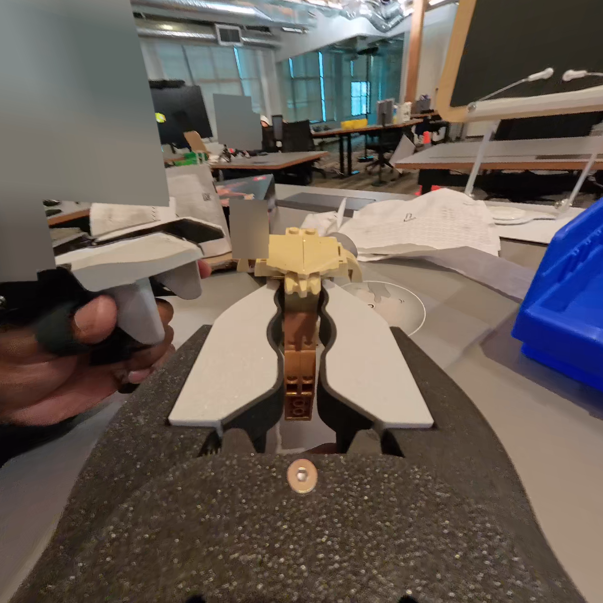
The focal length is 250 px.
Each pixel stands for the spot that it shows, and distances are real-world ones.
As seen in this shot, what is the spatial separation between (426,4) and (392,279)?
7423mm

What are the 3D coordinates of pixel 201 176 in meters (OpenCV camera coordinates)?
(-0.149, -0.186, 0.377)

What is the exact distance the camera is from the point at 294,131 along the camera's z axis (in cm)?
313.9

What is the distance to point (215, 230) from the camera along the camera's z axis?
0.509 ft

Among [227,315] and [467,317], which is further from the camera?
[467,317]

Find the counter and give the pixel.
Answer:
(457,375)

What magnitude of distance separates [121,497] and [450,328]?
26.4 centimetres

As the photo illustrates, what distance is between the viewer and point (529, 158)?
49.31 inches

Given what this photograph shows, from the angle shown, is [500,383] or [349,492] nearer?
[349,492]

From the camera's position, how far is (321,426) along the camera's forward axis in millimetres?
183

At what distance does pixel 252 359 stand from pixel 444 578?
0.199ft

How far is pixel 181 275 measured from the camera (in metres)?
0.18

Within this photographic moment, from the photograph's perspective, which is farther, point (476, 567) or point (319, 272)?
point (319, 272)

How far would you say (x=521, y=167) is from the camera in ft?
4.03

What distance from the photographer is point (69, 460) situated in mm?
184

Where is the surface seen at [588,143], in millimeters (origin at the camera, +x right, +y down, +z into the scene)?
(1542, -849, 1361)

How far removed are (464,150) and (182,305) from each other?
2.03 m

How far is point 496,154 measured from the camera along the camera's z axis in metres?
1.43
